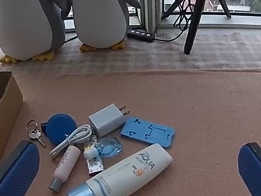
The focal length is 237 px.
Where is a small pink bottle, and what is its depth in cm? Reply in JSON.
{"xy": [64, 165], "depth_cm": 29.7}
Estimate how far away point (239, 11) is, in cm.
61.4
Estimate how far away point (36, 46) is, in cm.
50.8
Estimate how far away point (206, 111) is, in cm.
38.2
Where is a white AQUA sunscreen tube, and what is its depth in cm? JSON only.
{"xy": [120, 180], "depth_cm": 26.9}
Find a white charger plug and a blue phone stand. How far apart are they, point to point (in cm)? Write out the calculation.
White charger plug: at (104, 117), depth ≈ 35.7 cm
Blue phone stand: at (146, 132), depth ≈ 35.0 cm
Offset in the image plane ≈ 6.7 cm
Depth offset = 35.7 − 35.0 = 0.7 cm
Straight-line distance = √(offset in the image plane² + depth offset²) = √(6.7² + 0.7²) = 6.7 cm
